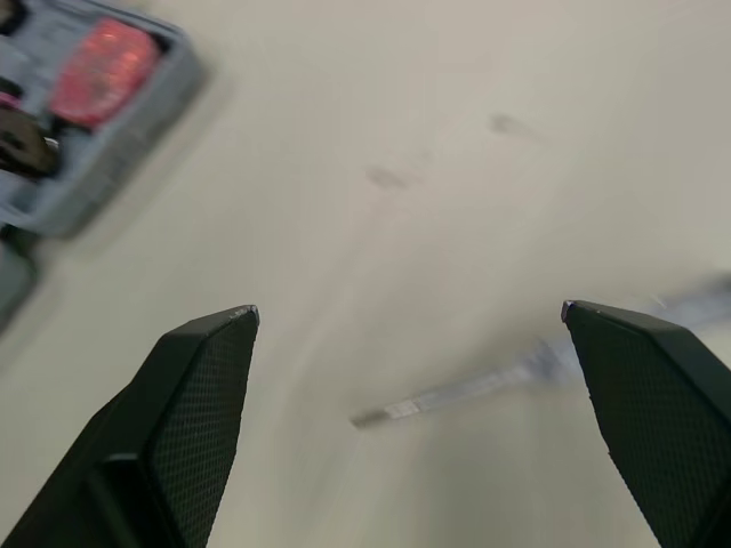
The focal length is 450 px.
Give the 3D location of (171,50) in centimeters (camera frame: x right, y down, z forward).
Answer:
(-9.6, -11.0, 22.0)

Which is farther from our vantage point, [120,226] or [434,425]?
[120,226]

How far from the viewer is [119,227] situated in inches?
8.41

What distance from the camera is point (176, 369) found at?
2.57 inches

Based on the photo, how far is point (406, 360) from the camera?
152mm

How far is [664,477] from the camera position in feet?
0.22

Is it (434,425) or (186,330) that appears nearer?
(186,330)

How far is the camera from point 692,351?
0.07m

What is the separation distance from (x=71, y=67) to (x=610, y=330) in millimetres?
269

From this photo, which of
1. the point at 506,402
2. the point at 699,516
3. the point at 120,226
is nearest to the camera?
the point at 699,516

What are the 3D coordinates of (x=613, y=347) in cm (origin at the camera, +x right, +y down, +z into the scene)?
(4.5, 1.3, 8.2)

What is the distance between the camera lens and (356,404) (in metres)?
0.15

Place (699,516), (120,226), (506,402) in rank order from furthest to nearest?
(120,226) > (506,402) > (699,516)

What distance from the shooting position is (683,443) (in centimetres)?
6.3

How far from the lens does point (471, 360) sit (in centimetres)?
14.5

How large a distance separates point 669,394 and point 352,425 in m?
0.10

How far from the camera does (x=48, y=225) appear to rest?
0.20m

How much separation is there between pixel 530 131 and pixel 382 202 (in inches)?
2.51

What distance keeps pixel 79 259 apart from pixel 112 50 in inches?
4.17

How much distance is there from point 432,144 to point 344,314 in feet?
0.26

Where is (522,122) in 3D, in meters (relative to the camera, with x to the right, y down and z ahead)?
(0.061, -0.060, 0.177)

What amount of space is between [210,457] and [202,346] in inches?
0.71

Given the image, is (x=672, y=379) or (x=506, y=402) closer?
(x=672, y=379)
